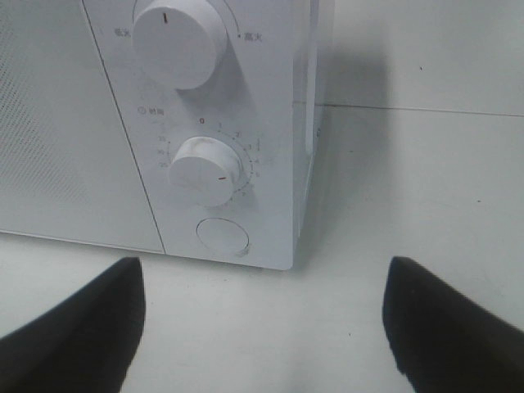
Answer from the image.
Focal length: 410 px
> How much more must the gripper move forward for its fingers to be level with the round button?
5.5 inches
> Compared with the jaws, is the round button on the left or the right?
left
